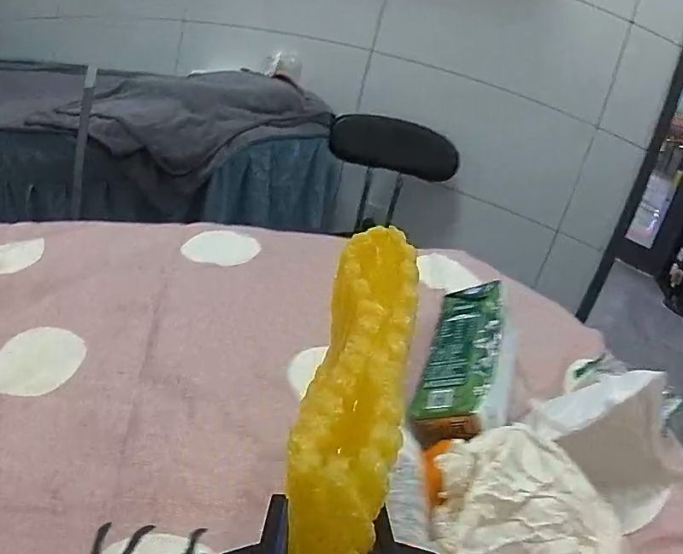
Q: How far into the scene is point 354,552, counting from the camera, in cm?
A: Around 9.1 centimetres.
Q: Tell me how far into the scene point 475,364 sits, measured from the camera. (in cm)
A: The camera is 29.7 centimetres from point 475,364.
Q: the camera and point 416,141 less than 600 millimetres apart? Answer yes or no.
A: No
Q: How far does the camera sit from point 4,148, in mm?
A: I'd estimate 842 millimetres.
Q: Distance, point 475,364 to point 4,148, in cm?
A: They're about 95.6 centimetres apart.
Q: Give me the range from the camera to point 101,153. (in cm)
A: 73.8 centimetres or so.
